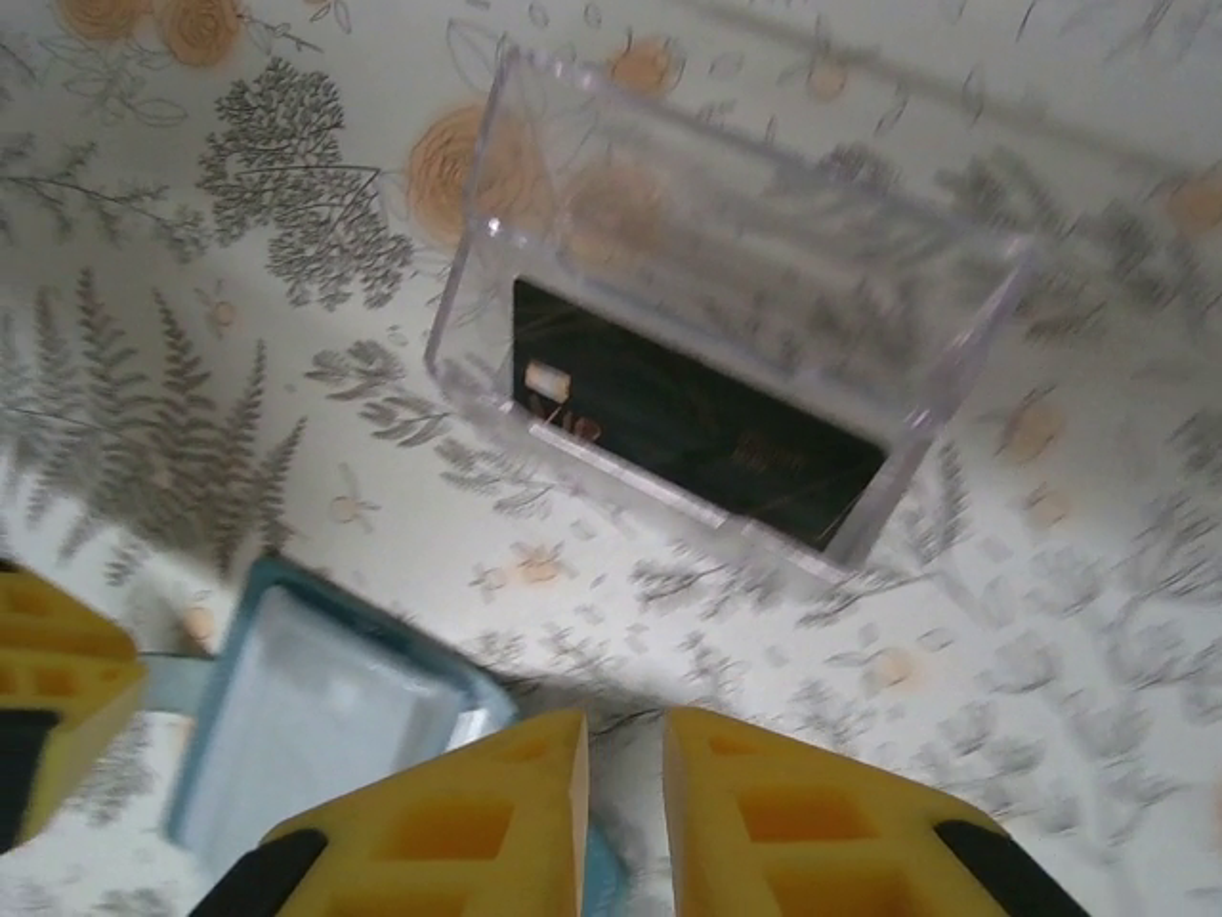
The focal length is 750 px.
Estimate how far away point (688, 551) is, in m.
0.200
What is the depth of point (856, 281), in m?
0.186
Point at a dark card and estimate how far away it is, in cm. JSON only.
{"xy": [638, 400], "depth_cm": 16.5}
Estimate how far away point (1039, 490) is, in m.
0.178
